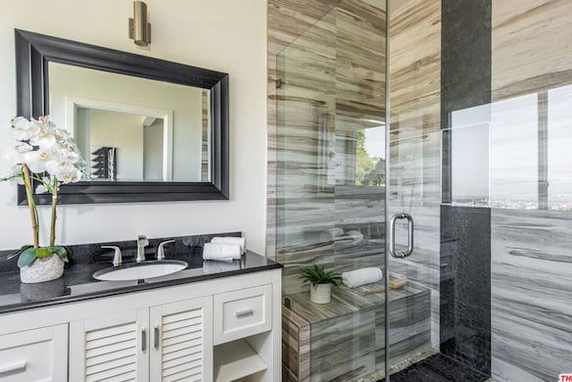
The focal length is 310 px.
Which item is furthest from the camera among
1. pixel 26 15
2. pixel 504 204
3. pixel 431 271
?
pixel 431 271

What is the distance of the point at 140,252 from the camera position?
59.5 inches

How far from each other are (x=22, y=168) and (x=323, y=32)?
1.85m

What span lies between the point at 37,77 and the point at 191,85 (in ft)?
2.20

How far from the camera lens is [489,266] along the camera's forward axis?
1920mm

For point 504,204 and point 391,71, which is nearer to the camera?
point 504,204

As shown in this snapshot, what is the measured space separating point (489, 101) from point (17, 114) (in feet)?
8.24

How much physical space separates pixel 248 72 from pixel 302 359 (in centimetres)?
170

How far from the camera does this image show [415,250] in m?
2.29

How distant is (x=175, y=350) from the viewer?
1197 millimetres

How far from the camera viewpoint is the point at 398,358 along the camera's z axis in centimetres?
192

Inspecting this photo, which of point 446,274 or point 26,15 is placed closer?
point 26,15

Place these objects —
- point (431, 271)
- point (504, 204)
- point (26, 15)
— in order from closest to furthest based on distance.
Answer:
1. point (26, 15)
2. point (504, 204)
3. point (431, 271)

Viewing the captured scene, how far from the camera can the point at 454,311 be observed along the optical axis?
207cm

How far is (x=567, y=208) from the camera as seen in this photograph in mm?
1595

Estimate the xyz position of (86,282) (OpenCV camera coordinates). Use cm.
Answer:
(-75, 35, 116)

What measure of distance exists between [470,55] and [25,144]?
2.47m

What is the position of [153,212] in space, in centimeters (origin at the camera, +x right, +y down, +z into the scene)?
(-70, 11, 163)

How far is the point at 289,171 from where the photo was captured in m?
2.05

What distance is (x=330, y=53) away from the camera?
2.08 m

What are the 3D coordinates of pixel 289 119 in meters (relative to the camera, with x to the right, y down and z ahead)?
(0.02, -0.47, 2.06)

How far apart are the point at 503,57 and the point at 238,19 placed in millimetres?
1619
